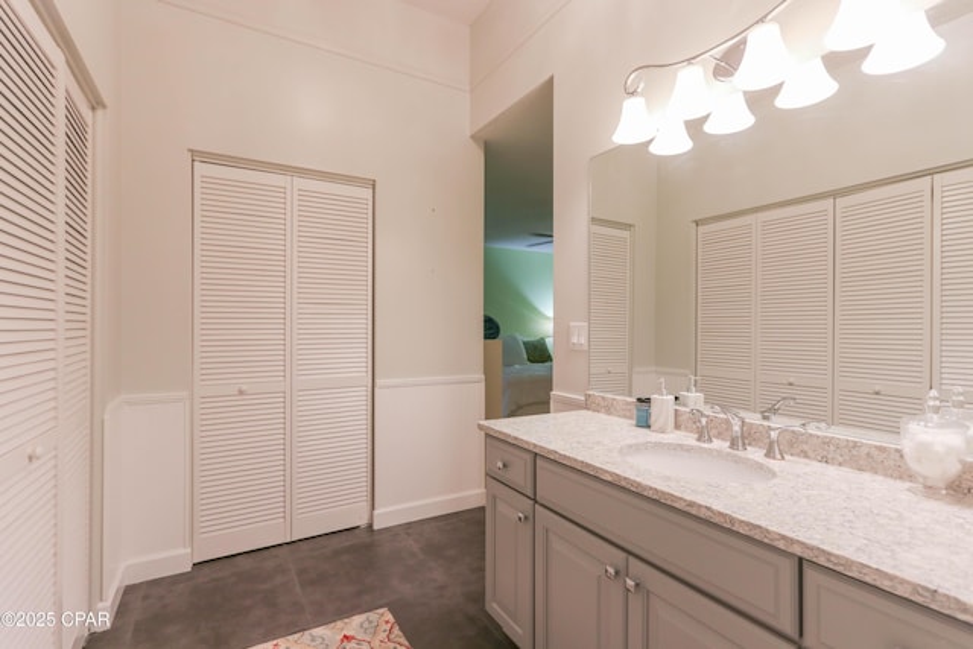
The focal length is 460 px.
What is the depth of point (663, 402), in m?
1.70
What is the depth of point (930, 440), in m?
1.04
